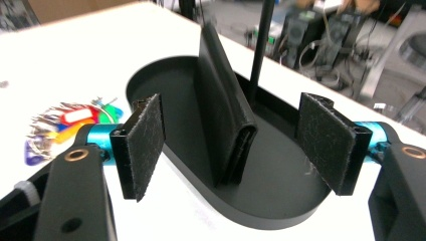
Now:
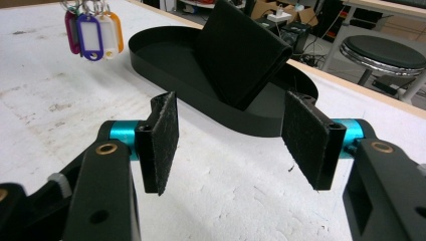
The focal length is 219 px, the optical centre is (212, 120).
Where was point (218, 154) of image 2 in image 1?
out of view
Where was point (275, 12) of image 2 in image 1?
[324, 0]
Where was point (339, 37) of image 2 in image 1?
[404, 27]
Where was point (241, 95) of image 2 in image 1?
[237, 168]
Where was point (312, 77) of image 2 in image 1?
hidden
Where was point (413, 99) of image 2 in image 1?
out of view
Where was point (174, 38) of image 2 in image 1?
[184, 66]
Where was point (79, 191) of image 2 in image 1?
on the gripper
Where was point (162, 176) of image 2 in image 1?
on the gripper
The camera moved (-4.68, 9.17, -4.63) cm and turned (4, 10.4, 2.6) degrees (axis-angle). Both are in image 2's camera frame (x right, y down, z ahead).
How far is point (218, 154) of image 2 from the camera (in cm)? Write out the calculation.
In image 1: out of view, so can't triangulate
Depth by eye ≈ 22.0 cm
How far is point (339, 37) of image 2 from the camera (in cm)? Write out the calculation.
In image 1: (404, 27)
Lens distortion: small
Corrected for the turn = (404, 27) rotated by (-4, -10.4, -2.6) degrees = (336, 48)
Parallax in y = 48 - 37 = 11 px
Pixels from centre = 48 - 120 = -72 px
Depth = (focal length × move down - pixels from centre × move ahead) / parallax = (219 × 9.17 - (-72) × (-4.63)) / 11 = (2008.23 - 333.36) / 11 = 1674.87 / 11 = 152.3 cm
